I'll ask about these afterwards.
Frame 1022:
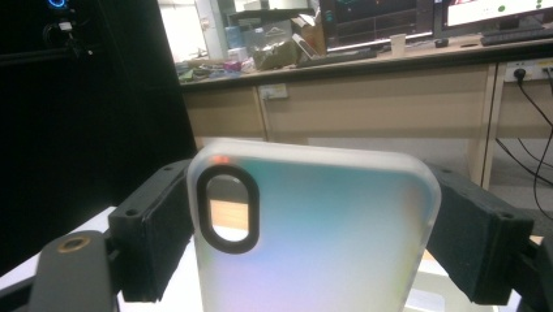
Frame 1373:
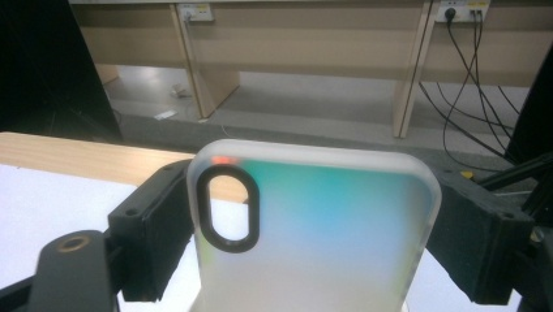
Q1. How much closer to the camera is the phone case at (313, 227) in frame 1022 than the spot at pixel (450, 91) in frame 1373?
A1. 64.8 inches

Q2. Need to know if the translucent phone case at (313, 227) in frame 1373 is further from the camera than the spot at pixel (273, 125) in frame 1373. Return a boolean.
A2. false

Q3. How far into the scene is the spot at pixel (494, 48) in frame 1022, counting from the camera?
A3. approx. 44.0 inches

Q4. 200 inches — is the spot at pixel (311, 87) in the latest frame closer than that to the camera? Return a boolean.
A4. true

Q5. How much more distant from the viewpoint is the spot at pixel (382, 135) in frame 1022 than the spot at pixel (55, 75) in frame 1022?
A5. approx. 15.1 inches

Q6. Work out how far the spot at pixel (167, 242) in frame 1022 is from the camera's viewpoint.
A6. approx. 3.1 inches

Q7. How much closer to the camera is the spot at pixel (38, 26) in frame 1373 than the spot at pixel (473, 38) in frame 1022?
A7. 12.0 inches

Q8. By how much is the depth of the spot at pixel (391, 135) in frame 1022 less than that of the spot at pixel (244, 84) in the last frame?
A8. 27.9 inches

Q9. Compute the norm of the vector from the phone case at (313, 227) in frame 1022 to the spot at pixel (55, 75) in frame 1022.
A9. approx. 58.6 inches

